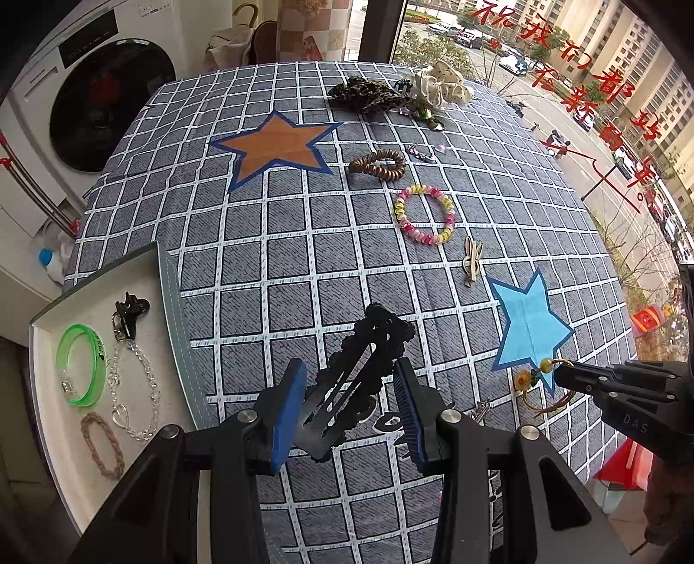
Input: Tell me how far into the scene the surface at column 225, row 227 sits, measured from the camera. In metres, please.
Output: 0.218 metres
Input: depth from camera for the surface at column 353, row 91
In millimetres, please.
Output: 279 millimetres
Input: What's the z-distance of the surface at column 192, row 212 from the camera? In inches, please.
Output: 8.7 inches
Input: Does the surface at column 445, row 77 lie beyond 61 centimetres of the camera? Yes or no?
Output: no
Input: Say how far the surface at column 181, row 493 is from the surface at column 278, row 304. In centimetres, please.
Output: 16.1 centimetres
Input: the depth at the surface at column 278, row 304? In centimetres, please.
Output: 20.0 centimetres
